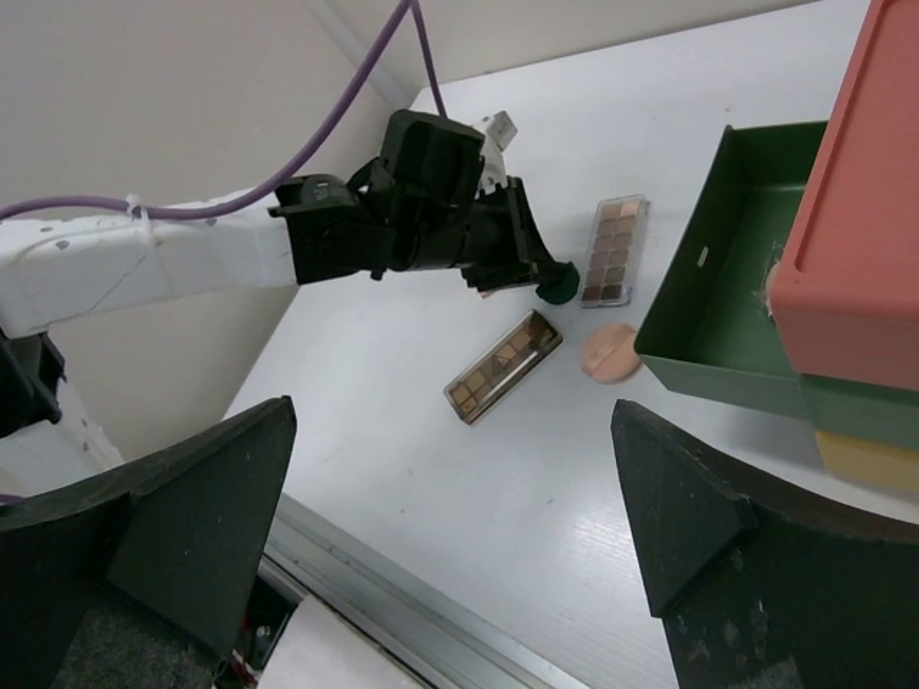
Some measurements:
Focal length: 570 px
(1) Please find the distance between the round dark green compact at x=559, y=292 and the gripper's fingertips. No need to be exact. Reply in plain English.
Solution: Measured at the fingertips, my distance to the round dark green compact at x=559, y=292 is 44 centimeters.
(2) Gripper needs to go left or right to reach the peach-pink compact at x=609, y=350? Reply in plain English.
Solution: From the hand's current position, the peach-pink compact at x=609, y=350 is to the right.
(3) Is the gripper currently to the right of the brown palette, so that it must move left? Write 1 for yes and 0 for no.
Solution: 0
